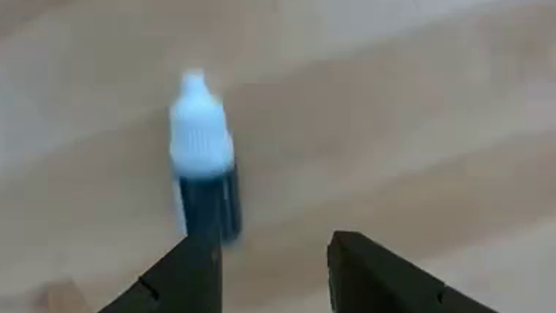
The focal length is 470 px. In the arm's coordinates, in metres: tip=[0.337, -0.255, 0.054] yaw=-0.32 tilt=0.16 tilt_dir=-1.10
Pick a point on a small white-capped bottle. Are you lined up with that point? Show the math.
Small white-capped bottle: pixel (200, 137)
Spot straight below the gripper: (255, 163)
Error right in the image ≈ -0.017 m
Error up in the image ≈ 0.016 m
Image right, in the arm's axes = (cos(yaw), sin(yaw)) = (cos(-0.32), sin(-0.32)) = (0.949, -0.315)
Image up, in the arm's axes = (-sin(yaw), cos(yaw)) = (0.315, 0.949)
Move = error right × image right + error up × image up = -0.017 × (0.949, -0.315) + 0.016 × (0.315, 0.949) = (-0.011, 0.021) m
Target = tip + move = (0.337, -0.255) + (-0.011, 0.021) = (0.326, -0.234) m
Distance to move = √((-0.011)² + 0.021²) = 0.024 m
Lined up (within 0.02 m)? 0.024 ≥ 0.02, so no
